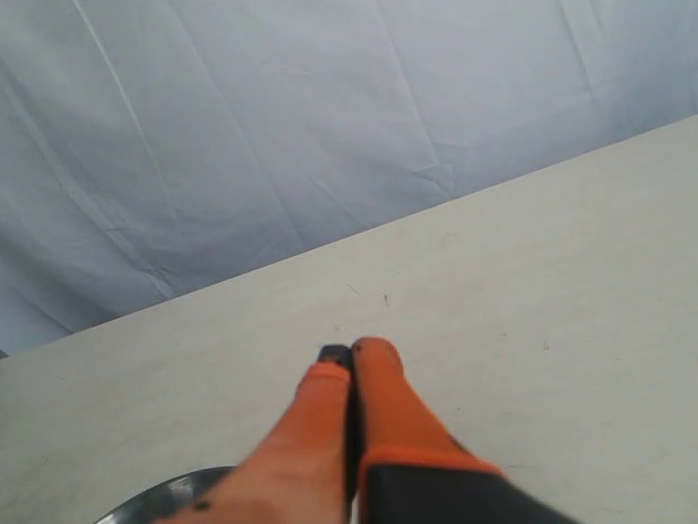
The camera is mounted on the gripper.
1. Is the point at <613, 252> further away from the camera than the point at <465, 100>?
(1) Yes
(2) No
2
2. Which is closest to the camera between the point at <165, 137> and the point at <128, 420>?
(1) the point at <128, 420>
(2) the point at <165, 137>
1
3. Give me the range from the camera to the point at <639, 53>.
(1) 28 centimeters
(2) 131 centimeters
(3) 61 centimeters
3
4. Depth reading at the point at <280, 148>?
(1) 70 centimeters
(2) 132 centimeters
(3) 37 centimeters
1
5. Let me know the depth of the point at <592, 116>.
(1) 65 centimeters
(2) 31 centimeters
1
